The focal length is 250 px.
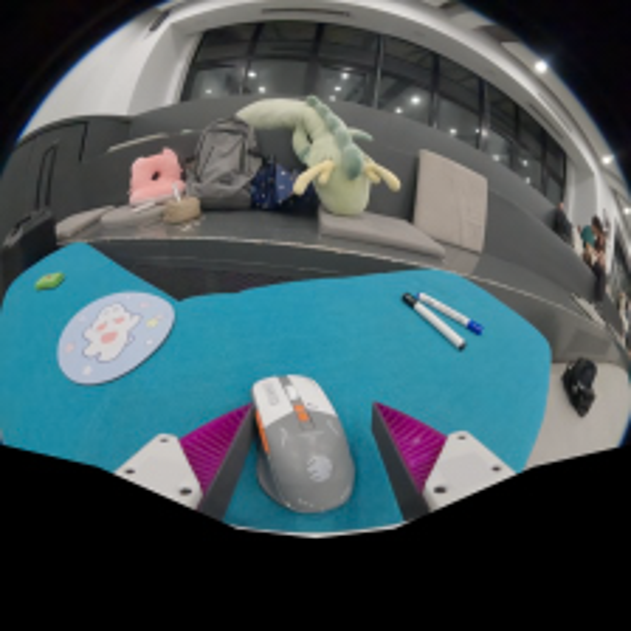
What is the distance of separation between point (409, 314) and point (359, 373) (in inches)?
7.23

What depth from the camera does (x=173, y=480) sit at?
0.06 m

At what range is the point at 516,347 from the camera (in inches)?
14.03

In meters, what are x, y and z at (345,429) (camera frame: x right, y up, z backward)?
(0.026, -0.101, -0.200)

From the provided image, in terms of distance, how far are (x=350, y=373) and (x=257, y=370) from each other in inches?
3.90

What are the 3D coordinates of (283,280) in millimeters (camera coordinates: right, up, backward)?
(-90, 95, -673)

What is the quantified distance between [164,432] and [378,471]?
18.0cm

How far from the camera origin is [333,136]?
0.76 metres

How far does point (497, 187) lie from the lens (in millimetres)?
1521

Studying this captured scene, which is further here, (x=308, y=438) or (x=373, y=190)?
(x=373, y=190)

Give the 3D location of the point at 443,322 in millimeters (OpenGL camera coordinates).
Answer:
(222, -14, -389)

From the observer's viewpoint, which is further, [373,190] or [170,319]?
[373,190]

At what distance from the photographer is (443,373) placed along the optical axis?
279 millimetres

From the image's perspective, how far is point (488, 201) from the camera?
1.04m

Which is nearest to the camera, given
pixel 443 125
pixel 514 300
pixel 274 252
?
pixel 274 252

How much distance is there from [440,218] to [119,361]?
4.304ft

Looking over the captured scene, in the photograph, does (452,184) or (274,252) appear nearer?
(274,252)

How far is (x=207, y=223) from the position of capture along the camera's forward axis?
732mm

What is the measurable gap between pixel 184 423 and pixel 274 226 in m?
0.71

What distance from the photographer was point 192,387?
208 millimetres

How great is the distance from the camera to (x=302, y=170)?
100.2 cm

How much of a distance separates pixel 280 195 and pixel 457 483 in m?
0.99

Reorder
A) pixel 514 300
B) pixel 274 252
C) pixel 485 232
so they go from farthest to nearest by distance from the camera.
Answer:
pixel 485 232, pixel 514 300, pixel 274 252
